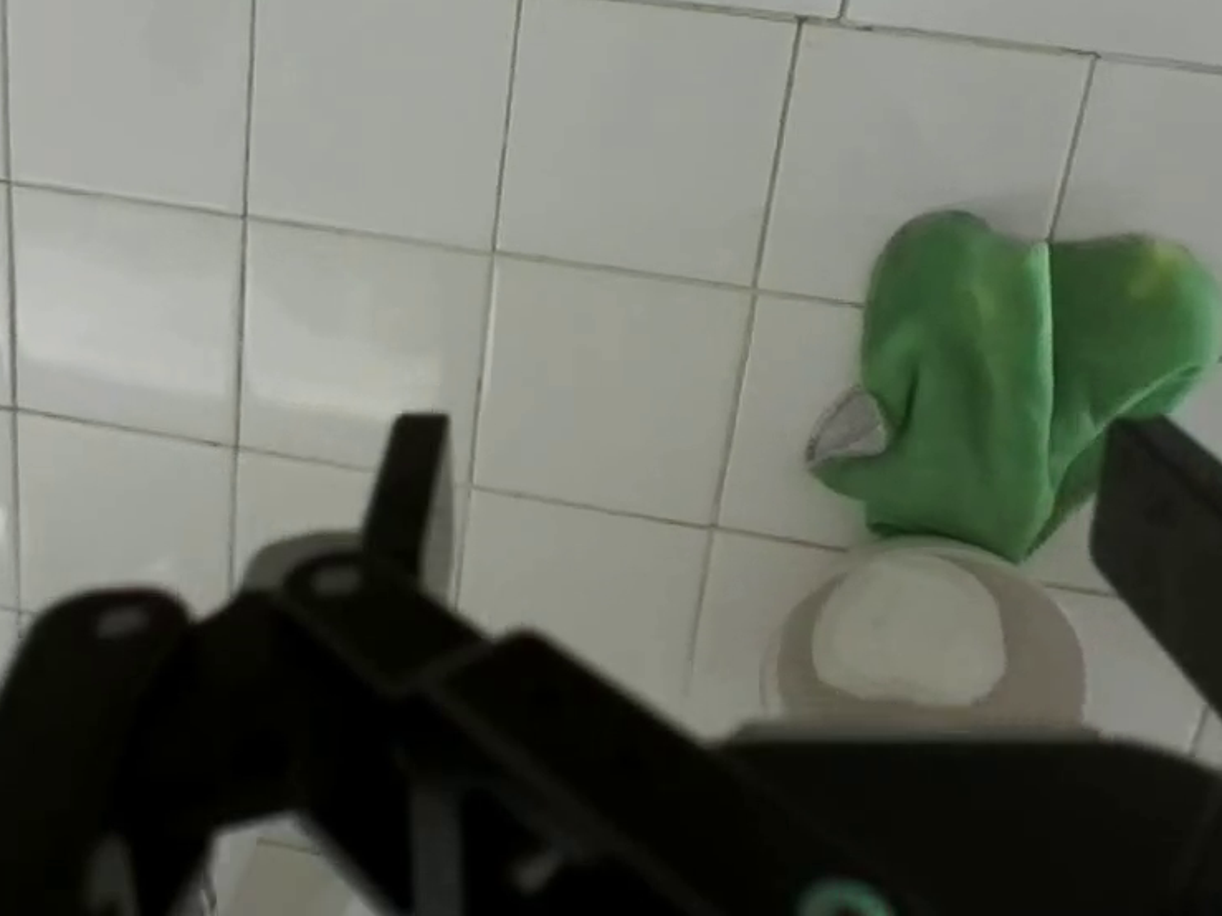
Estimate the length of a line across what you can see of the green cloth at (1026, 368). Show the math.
True size ≈ 12.7 cm
Endpoints: (963, 539), (1073, 242)
Size in pixels = √((1073 - 963)² + (539 - 242)²) = 317 px
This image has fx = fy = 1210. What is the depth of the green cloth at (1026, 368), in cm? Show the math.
Depth = focal length · true size / size in pixels = 1210 · 12.7 / 317 = 48.5 cm
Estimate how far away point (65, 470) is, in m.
0.584
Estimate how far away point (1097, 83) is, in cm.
46.5
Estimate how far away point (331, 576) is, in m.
0.115
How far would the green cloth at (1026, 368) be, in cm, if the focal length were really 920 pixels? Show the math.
Depth = focal length · true size / size in pixels = 920 · 12.7 / 317 = 36.9 cm
